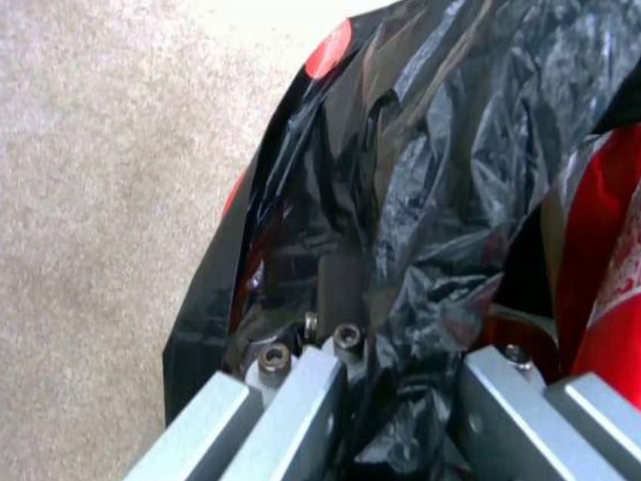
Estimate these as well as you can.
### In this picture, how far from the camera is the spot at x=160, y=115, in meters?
0.443 meters.

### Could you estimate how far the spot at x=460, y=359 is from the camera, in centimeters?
9.2 centimeters.

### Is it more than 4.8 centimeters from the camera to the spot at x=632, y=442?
Yes.

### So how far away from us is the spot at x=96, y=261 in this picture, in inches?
14.2 inches.

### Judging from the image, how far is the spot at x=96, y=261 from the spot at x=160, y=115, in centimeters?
15.3 centimeters.

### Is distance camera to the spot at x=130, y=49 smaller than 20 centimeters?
No.

